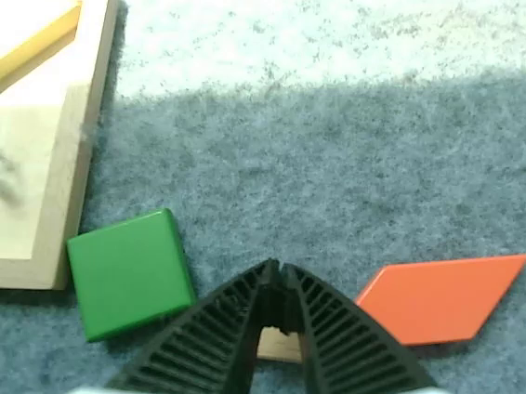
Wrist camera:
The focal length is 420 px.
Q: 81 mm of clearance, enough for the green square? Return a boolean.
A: True
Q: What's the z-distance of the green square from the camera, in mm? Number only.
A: 137
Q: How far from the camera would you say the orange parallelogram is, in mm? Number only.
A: 134
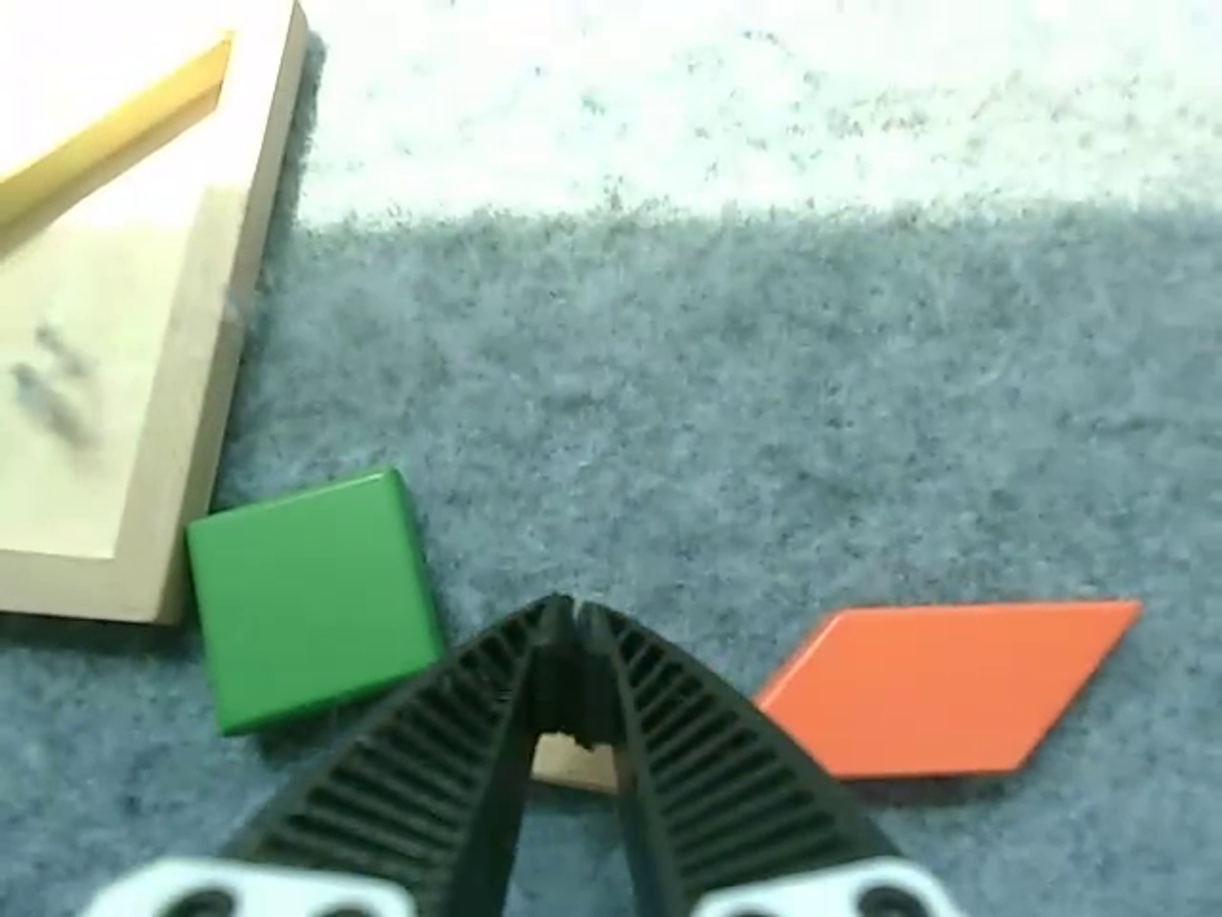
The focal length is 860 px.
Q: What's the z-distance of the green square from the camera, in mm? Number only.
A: 136
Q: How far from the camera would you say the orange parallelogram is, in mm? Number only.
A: 133
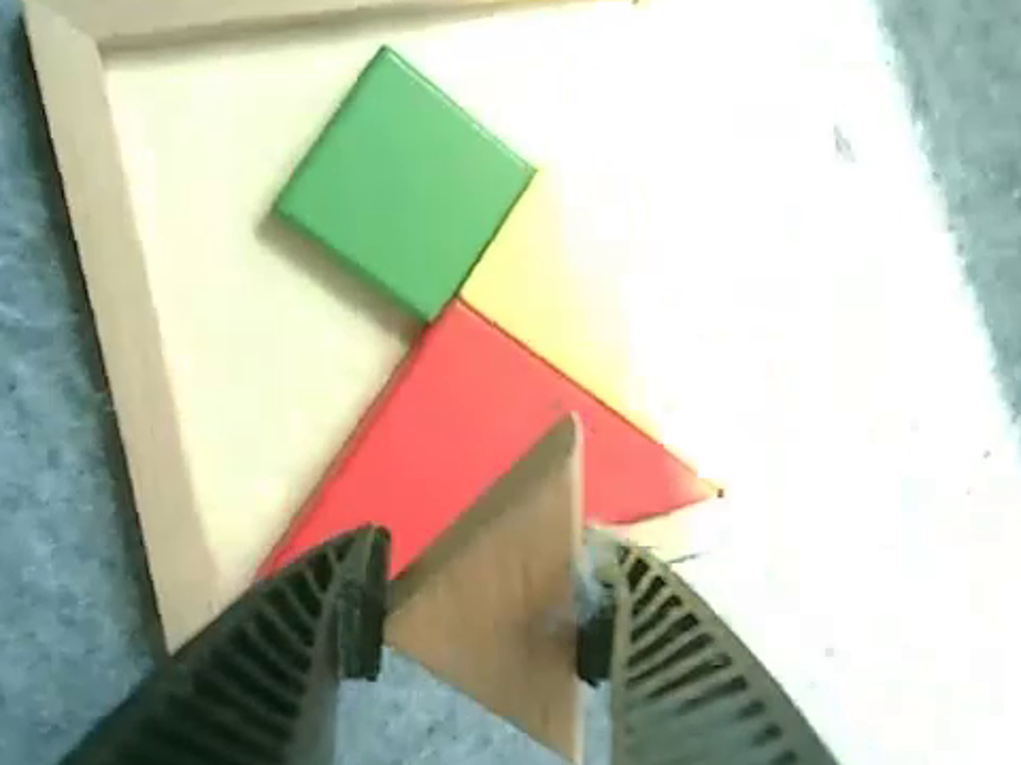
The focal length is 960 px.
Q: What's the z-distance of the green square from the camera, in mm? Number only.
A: 172
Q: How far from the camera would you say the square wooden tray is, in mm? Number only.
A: 162
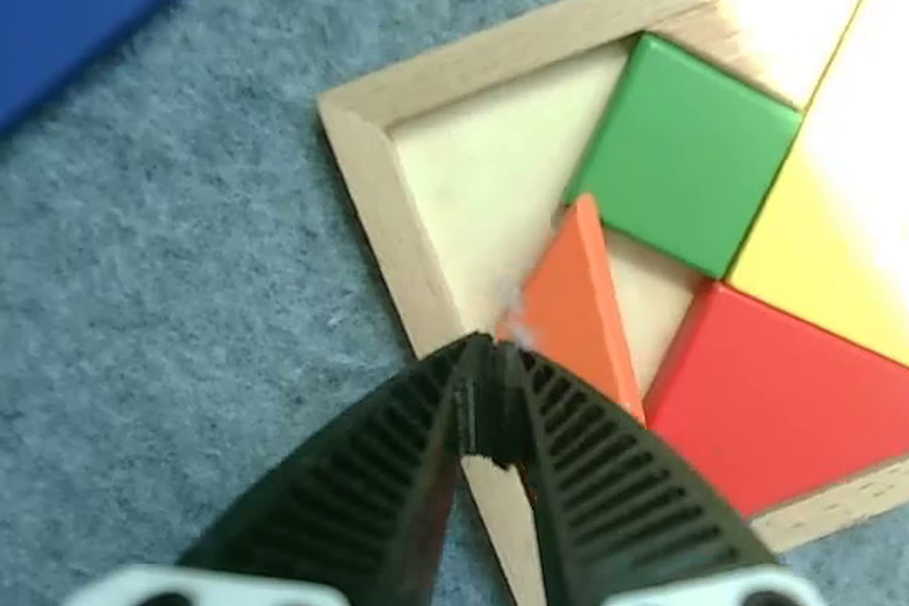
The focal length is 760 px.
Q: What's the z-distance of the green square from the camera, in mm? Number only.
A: 146
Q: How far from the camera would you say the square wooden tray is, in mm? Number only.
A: 146
